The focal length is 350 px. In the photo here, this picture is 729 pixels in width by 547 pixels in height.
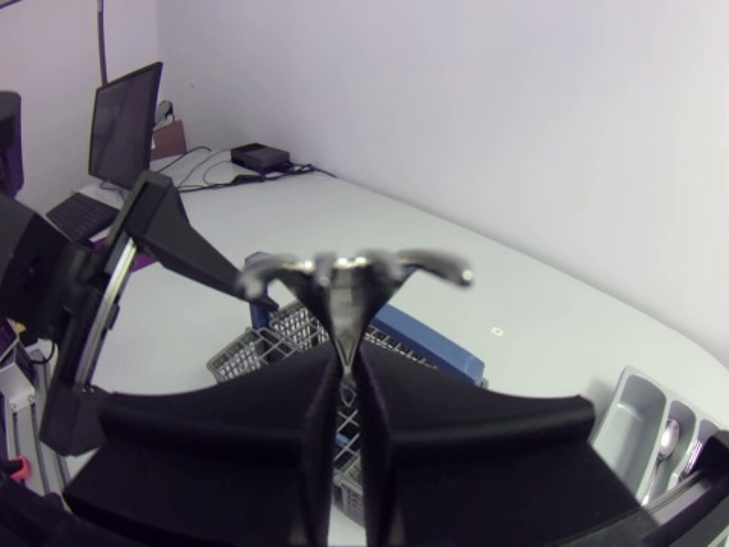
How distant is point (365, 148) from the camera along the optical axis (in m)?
0.920

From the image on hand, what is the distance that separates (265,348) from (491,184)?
1.972ft

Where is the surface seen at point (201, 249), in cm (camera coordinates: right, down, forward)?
(-7.7, -1.0, 14.9)

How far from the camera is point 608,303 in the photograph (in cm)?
55.5

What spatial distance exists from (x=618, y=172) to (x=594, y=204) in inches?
3.32

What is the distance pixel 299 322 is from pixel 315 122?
861 millimetres

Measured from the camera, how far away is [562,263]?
0.656m

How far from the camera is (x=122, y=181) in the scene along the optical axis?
34.02 inches

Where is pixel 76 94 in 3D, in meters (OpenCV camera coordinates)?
(-2.001, -1.218, 1.525)

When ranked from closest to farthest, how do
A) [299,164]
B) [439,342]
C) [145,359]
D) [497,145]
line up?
[439,342]
[145,359]
[497,145]
[299,164]

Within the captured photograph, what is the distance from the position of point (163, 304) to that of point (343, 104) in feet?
2.357

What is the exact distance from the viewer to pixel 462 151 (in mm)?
720

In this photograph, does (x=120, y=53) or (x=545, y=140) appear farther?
(x=120, y=53)

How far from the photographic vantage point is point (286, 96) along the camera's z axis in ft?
3.485

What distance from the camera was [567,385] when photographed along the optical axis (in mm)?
412

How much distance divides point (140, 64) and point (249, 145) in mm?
1691

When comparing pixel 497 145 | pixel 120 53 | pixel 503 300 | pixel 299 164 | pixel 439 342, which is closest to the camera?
pixel 439 342

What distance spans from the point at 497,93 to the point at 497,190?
21.2cm

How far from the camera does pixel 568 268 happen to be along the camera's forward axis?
0.648 m

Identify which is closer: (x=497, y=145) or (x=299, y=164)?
(x=497, y=145)

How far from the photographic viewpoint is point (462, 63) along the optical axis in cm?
61.2

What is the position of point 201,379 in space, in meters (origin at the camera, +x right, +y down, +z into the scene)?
(-0.218, 0.145, 0.413)

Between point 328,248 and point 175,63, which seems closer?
point 328,248
